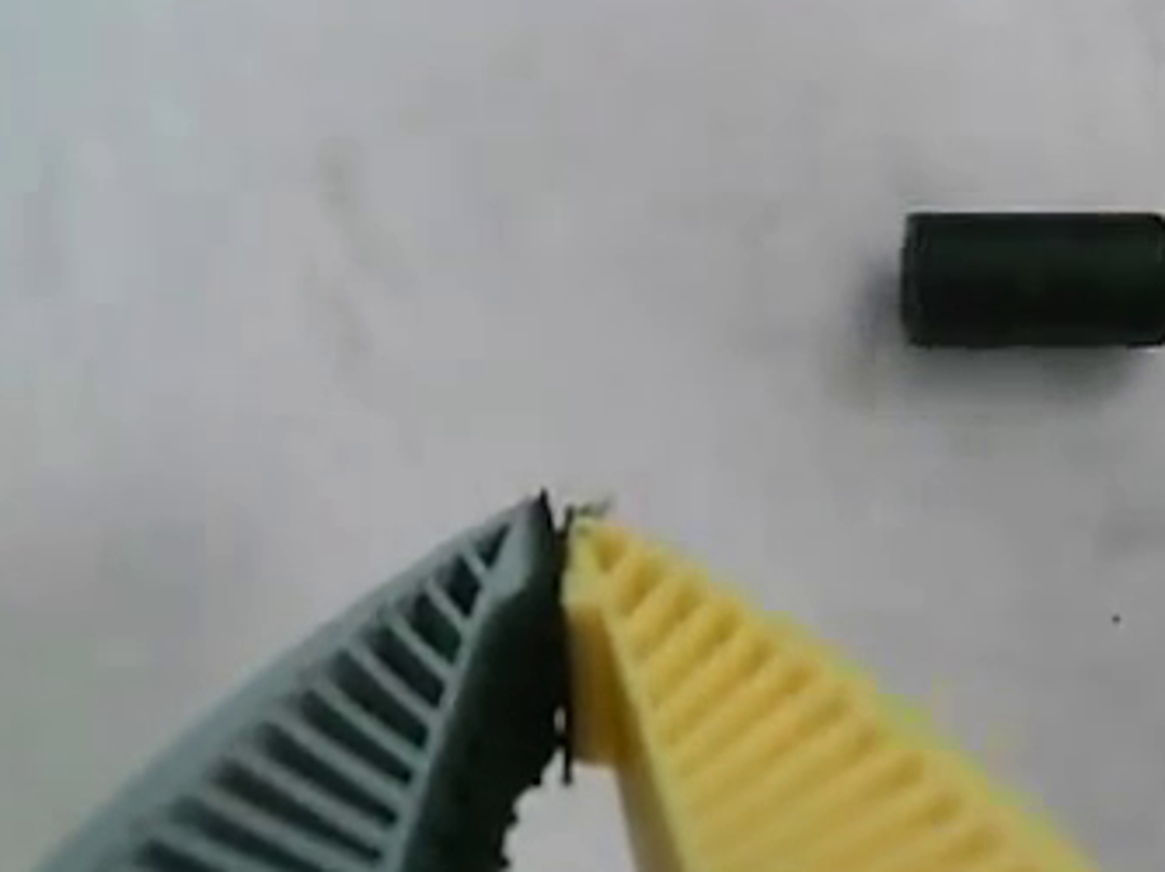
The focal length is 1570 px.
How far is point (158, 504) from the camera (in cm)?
23.7
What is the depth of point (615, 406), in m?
0.238
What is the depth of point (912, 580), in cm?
22.3
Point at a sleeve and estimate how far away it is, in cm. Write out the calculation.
Position in the image: (1037, 280)
Opposite edges: (1038, 348), (1040, 215)
Size in pixels = √((1040 - 1038)² + (348 - 215)²) = 133 px
Real size ≈ 1.9 cm
Depth = focal length × real size / size in pixels = 1570 × 1.9 / 133 = 22.4 cm
